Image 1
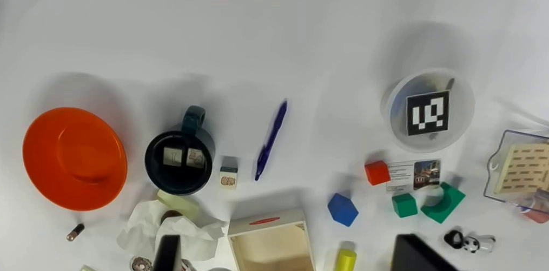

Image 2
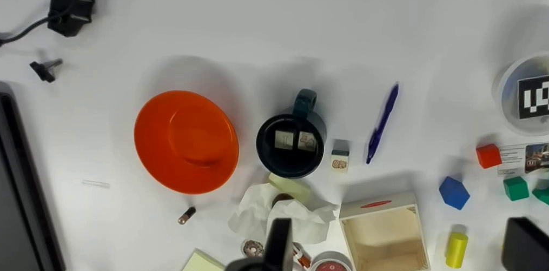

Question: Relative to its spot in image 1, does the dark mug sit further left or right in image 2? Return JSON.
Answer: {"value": "right"}

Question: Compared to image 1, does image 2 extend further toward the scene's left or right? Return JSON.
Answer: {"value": "left"}

